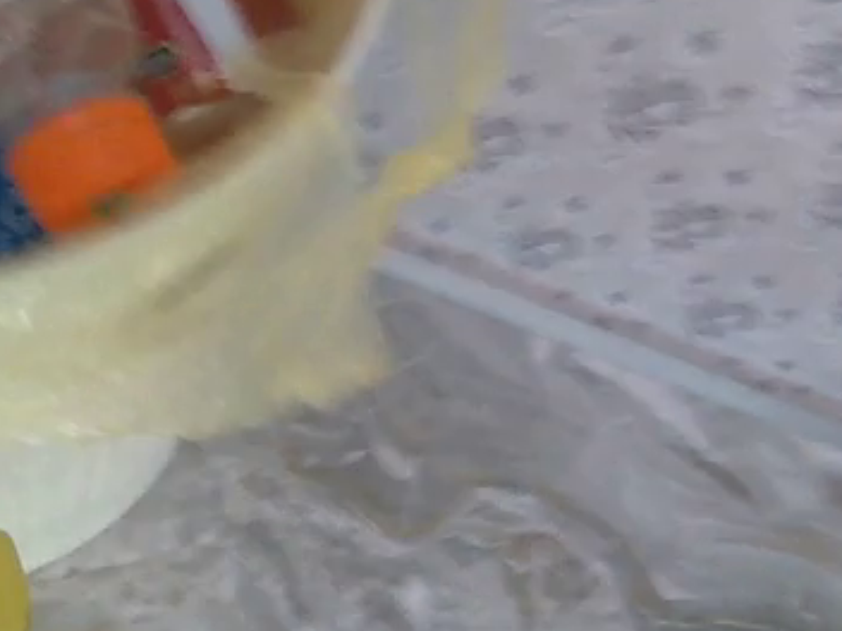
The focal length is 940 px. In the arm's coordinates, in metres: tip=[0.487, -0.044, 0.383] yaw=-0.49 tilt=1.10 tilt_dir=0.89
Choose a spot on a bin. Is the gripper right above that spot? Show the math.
Bin: at (49, 352)
Going straight down, the gripper lands: below the picture
Gap right in the picture ~ -0.055 m
Gap up in the picture ~ 0.057 m
Picture right, in the arm's axes = (cos(yaw), sin(yaw)) = (cos(-0.49), sin(-0.49)) = (0.882, -0.471)
Picture up, in the arm's axes = (-sin(yaw), cos(yaw)) = (0.471, 0.882)
Move = gap right * picture right + gap up * picture up = -0.055 * (0.882, -0.471) + 0.057 * (0.471, 0.882) = (-0.022, 0.076) m
Target = tip + move = (0.487, -0.044) + (-0.022, 0.076) = (0.465, 0.032) m
Length of the move = sqrt((-0.022)**2 + 0.076**2) = 0.079 m
Lined up (within 0.02 m)? 0.079 >= 0.02, so no
